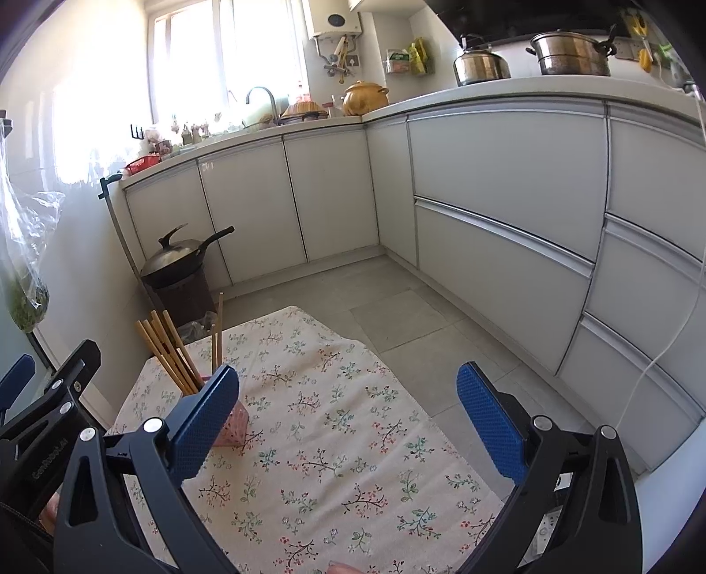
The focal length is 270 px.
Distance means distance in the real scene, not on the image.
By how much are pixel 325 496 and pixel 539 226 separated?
2.155 ft

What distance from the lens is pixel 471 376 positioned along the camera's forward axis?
0.324 ft

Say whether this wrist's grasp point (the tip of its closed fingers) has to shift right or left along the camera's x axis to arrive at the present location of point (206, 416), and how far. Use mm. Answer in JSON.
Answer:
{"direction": "left", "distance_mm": 51}

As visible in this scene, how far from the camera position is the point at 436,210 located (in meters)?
0.874

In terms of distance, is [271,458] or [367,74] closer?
[271,458]

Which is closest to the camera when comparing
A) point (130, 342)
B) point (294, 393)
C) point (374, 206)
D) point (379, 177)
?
point (294, 393)

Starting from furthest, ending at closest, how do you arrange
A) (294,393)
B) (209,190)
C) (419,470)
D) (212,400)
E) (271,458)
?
(209,190)
(294,393)
(271,458)
(419,470)
(212,400)

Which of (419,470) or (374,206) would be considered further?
(374,206)

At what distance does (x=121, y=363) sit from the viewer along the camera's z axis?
664mm

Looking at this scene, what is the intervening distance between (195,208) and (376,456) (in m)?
1.192

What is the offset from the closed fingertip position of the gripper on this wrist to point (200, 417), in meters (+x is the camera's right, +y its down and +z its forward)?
(-0.051, 0.006, -0.054)

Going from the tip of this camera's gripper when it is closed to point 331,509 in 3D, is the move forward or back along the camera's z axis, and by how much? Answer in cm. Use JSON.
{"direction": "forward", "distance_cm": 12.8}

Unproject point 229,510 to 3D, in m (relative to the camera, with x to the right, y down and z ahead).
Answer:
(-0.162, 0.298, 0.253)

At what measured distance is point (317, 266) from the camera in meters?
1.403

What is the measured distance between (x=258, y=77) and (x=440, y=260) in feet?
5.432

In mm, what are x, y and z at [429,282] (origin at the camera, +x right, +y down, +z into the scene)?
(351, -41, 1148)

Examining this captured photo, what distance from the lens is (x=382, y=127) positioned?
996mm

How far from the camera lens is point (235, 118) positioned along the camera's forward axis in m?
1.373

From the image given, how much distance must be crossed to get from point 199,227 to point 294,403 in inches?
40.01

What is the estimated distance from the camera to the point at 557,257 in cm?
46.8

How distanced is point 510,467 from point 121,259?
1258 mm

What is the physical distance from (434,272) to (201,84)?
1.878 meters

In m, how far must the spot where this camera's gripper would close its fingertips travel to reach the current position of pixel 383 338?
0.821

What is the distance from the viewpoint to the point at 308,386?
45.5 centimetres

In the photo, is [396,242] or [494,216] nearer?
[494,216]

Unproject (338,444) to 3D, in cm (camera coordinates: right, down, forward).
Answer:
(-1.4, 21.9, 34.5)

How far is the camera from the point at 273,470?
12.36 inches
